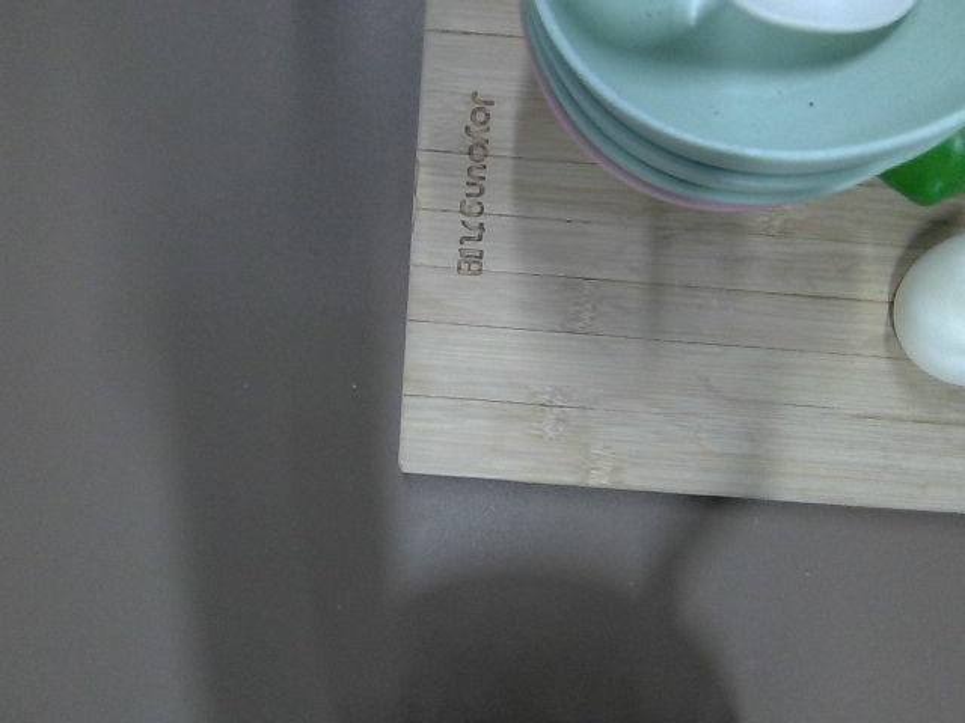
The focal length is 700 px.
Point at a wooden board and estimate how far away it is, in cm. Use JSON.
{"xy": [631, 342], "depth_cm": 28.5}
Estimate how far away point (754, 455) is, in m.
0.291
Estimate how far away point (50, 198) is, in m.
0.296
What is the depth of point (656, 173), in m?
0.197
